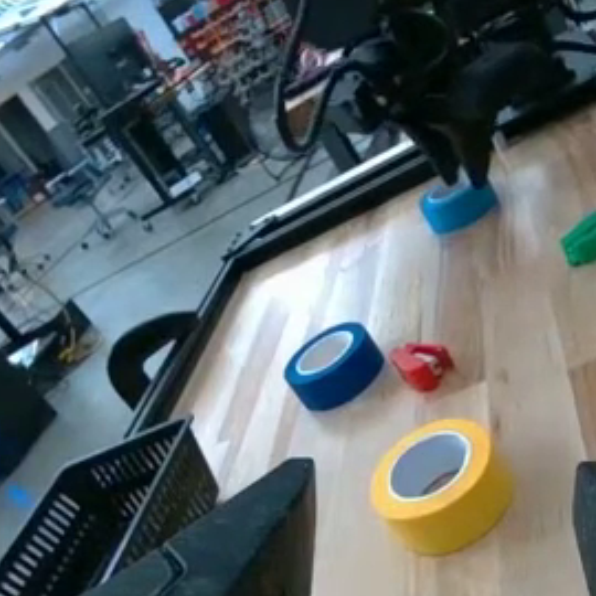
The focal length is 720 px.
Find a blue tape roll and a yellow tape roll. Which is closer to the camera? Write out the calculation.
Blue tape roll: pixel (336, 363), depth ≈ 44.7 cm
Yellow tape roll: pixel (440, 488), depth ≈ 31.8 cm
Depths: 31.8 < 44.7
Closer to the camera: yellow tape roll
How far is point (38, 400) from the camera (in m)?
3.561
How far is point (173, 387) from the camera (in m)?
0.608
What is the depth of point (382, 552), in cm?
33.1
